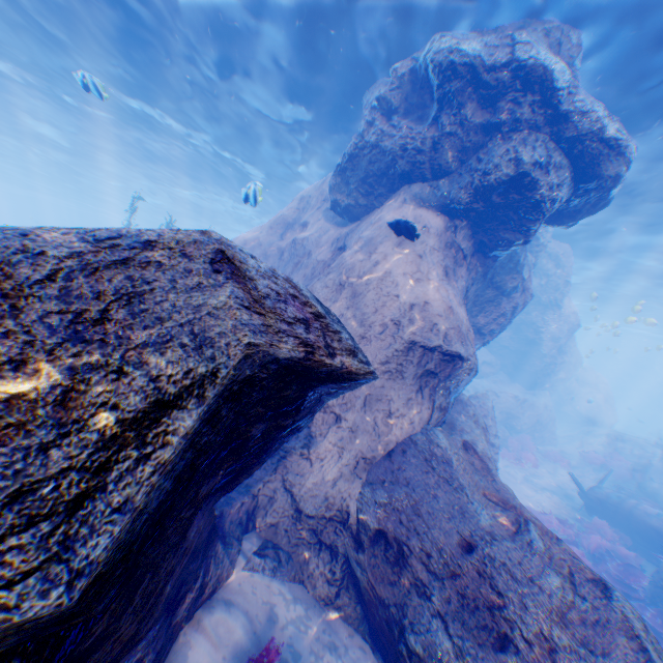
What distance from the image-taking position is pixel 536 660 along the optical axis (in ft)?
10.8

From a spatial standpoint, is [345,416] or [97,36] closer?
[345,416]

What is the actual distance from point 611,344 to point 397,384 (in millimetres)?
59929

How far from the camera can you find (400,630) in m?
3.88

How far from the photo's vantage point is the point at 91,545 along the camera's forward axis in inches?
45.2

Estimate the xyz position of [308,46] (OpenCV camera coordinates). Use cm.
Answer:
(-70, -852, 990)

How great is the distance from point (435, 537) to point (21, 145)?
132ft

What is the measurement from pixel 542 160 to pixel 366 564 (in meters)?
8.04

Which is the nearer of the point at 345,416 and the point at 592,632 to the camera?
the point at 592,632

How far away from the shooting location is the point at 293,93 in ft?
40.2

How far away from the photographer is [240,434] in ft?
8.18

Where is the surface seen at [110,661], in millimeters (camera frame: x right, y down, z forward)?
(-1380, 2059, 2068)

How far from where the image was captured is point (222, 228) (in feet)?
140

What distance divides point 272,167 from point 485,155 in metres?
15.1

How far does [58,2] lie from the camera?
1061 centimetres

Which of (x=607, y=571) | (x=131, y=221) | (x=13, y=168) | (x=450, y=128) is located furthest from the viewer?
(x=13, y=168)

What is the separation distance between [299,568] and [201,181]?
27.1 meters

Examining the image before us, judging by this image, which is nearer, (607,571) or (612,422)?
(607,571)

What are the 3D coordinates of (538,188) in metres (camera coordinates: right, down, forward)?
(4.31, -2.99, 6.91)

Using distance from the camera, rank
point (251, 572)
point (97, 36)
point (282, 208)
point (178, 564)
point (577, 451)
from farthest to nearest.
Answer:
point (282, 208), point (577, 451), point (97, 36), point (251, 572), point (178, 564)

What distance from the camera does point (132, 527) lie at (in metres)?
1.31

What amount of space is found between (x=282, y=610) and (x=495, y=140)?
9261mm

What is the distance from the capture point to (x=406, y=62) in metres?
8.33
